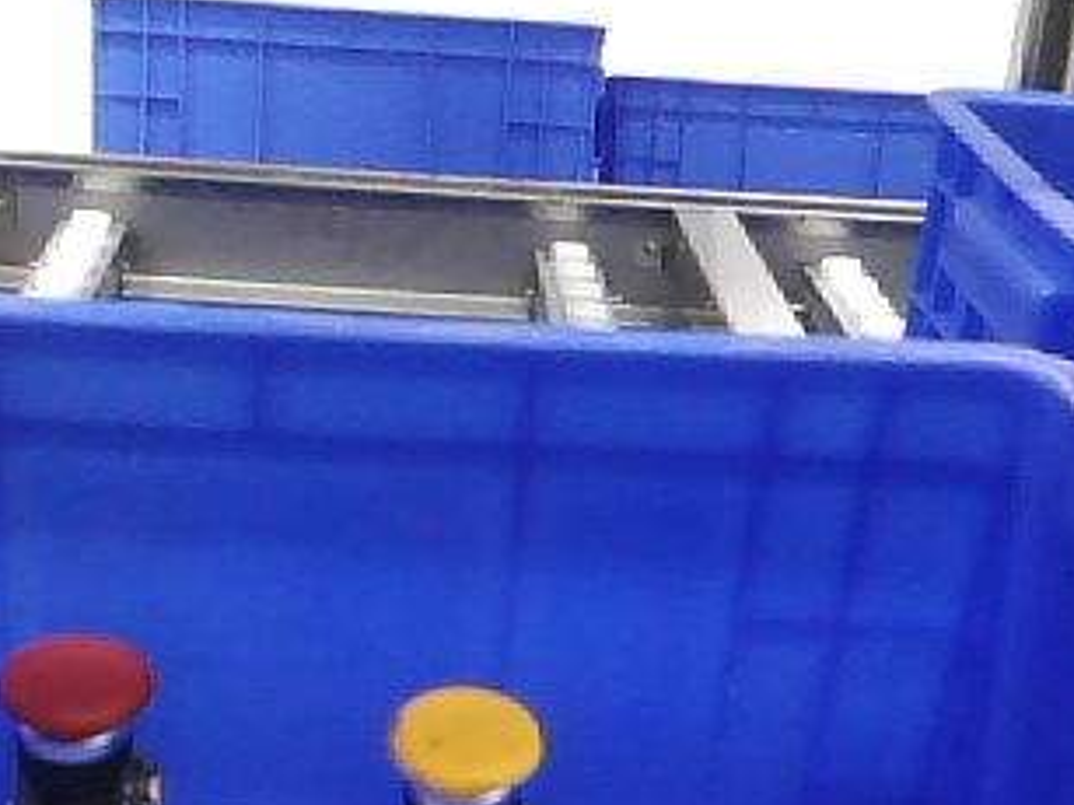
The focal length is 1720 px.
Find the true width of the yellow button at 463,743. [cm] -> 3.7 centimetres
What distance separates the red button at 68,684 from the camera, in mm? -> 435 millimetres
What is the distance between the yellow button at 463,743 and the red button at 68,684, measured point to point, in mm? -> 101 millimetres
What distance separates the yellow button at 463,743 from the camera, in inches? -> 16.7 inches
